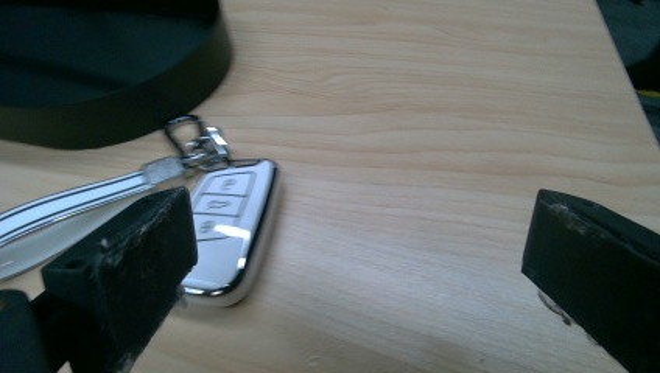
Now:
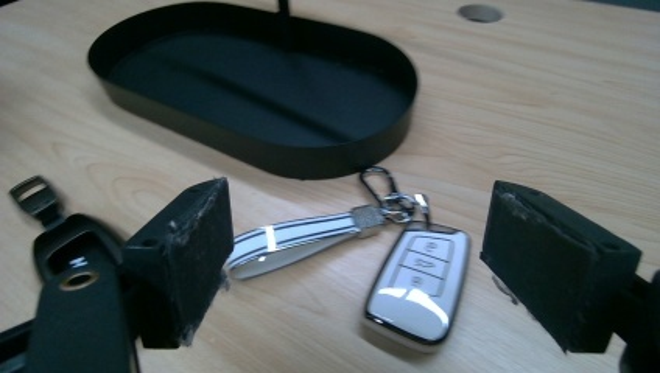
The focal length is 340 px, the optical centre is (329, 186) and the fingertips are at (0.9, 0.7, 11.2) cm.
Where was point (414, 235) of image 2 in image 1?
[213, 176]
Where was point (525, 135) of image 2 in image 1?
[355, 53]
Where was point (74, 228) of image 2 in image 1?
out of view
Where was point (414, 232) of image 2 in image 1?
[214, 173]
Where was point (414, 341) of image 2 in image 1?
[206, 295]
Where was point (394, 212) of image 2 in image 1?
[199, 158]
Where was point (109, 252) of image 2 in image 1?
out of view
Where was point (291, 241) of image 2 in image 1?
[55, 216]
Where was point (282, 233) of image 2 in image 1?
[45, 208]
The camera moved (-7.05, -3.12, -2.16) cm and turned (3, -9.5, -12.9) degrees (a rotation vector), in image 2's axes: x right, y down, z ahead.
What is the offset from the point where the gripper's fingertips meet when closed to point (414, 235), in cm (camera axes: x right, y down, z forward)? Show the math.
In image 1: (213, 176)
Lens distortion: small
Without the rotation = (213, 176) rotated by (-3, 9.5, 12.9) degrees = (276, 175)
Disparity in x = 276 − 414 = -138 px
Pixels from centre = 276 − 329 = -53 px
Depth = (focal length × move right − pixels from centre × move ahead) / disparity = (340 × (-7.05) − (-53) × (-2.16)) / (-138) = (-2397 − 114.48) / (-138) = -2511.48 / (-138) = 18.2 cm
Right of the camera = (x − centre x) × depth / focal length = (414 − 329) × 18.2 / 340 = 4.5 cm
Down from the camera = (y − centre y) × depth / focal length = (235 − 186) × 18.2 / 340 = 2.6 cm
Offset = (right, down, depth) − fingertips = (4.5, 2.6, 18.2) − (0.9, 0.7, 11.2) = (3.6, 1.9, 7.0) cm
Is that point where the fingertips would close? no
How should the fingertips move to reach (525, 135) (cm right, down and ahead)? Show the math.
In image 1: (355, 53)
Lens distortion: small
Without the rotation = (355, 53) rotated by (-3, 9.5, 12.9) degrees = (439, 85)
Disparity in x = 439 − 525 = -86 px
Pixels from centre = 439 − 329 = 110 px
Depth = (focal length × move right − pixels from centre × move ahead) / disparity = (340 × (-7.05) − 110 × (-2.16)) / (-86) = (-2397 − (-237.6)) / (-86) = -2159.4 / (-86) = 25.1 cm
Right of the camera = (x − centre x) × depth / focal length = (525 − 329) × 25.1 / 340 = 14.5 cm
Down from the camera = (y − centre y) × depth / focal length = (135 − 186) × 25.1 / 340 = -3.8 cm
Offset = (right, down, depth) − fingertips = (14.5, -3.8, 25.1) − (0.9, 0.7, 11.2) = (13.6, -4.5, 13.9) cm
Is that point where the fingertips would close? no
